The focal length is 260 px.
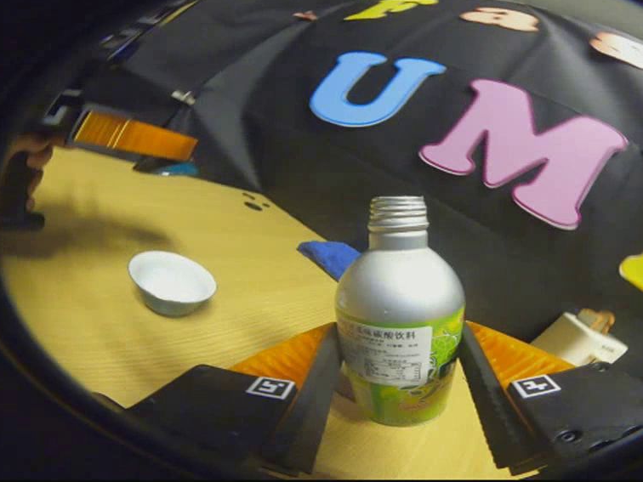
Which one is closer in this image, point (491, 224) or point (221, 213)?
point (491, 224)

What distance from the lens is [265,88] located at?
582mm

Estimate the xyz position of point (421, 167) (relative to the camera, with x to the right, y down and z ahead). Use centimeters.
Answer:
(18.4, -16.3, 45.0)

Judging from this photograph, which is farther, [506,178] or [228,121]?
[228,121]

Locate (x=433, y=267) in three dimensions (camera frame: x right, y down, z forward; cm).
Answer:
(4.9, 1.4, 10.7)

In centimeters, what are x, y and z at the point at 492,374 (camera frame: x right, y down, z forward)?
(6.3, 6.3, 7.2)

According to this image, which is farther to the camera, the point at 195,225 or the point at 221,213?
the point at 221,213

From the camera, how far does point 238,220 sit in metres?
0.53

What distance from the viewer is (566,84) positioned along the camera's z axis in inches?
8.33

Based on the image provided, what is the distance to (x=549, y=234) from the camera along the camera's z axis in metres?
0.32

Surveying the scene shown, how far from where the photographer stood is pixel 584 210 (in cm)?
26.5

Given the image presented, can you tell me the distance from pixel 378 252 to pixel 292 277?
0.985 feet

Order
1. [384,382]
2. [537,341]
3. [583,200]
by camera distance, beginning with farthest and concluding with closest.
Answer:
[537,341], [583,200], [384,382]

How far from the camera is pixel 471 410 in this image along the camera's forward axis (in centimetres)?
19.9

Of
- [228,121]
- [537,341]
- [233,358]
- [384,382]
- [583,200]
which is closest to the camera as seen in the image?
[384,382]

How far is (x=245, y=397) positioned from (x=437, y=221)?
47.0cm

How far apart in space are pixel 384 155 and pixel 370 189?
0.09m

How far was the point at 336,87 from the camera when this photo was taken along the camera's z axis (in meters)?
0.52

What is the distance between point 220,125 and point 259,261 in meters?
0.52

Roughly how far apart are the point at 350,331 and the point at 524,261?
1.401 ft

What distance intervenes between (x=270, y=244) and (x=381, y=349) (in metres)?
0.40

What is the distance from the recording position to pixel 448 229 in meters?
0.44

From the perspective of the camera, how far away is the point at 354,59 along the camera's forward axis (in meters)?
0.48
